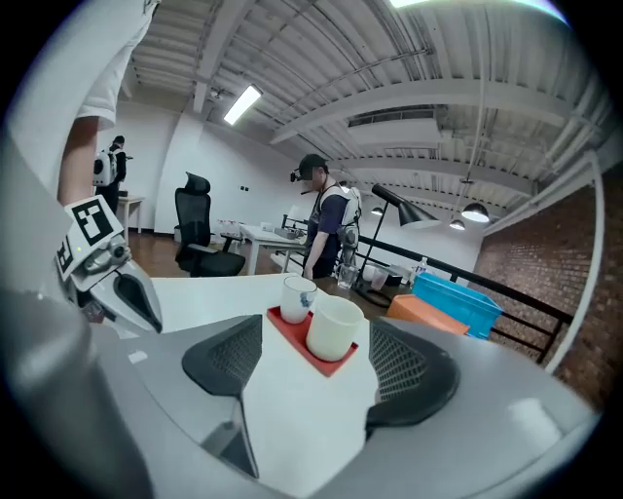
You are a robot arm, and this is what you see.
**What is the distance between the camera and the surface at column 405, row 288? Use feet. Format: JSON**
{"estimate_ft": 2.7}

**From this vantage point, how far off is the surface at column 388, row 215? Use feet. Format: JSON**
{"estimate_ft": 17.7}

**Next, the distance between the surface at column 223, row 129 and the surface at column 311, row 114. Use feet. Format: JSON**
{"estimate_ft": 6.7}

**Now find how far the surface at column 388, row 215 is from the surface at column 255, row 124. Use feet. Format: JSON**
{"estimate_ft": 17.7}

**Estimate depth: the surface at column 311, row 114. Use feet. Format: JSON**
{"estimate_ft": 7.1}

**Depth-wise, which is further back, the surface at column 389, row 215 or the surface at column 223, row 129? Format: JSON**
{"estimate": "surface at column 389, row 215"}

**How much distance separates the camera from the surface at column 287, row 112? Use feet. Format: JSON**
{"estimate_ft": 7.6}

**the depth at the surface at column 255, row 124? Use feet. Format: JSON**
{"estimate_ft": 9.3}

